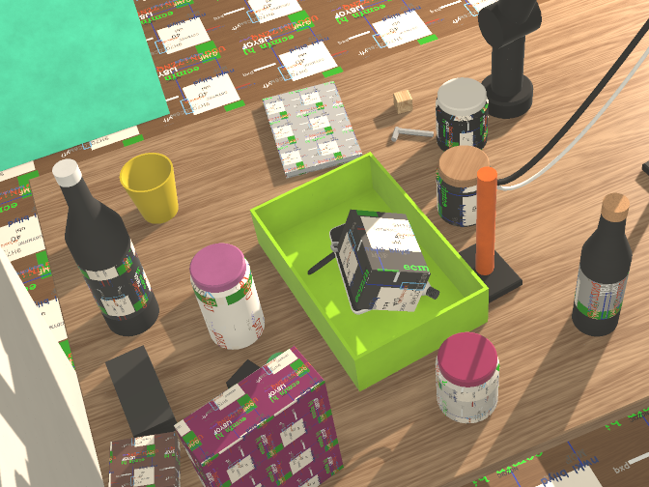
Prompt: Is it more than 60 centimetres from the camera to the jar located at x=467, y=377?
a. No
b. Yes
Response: b

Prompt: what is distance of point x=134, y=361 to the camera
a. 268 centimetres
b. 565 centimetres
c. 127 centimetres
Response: c

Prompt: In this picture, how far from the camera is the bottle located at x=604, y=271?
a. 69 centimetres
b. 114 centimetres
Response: b

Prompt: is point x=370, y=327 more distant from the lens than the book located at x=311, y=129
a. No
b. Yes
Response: a

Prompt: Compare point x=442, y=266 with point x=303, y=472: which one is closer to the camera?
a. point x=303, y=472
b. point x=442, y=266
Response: a

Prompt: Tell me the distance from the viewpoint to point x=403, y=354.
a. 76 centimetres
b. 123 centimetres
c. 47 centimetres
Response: b

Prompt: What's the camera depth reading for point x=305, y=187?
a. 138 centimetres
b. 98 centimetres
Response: a

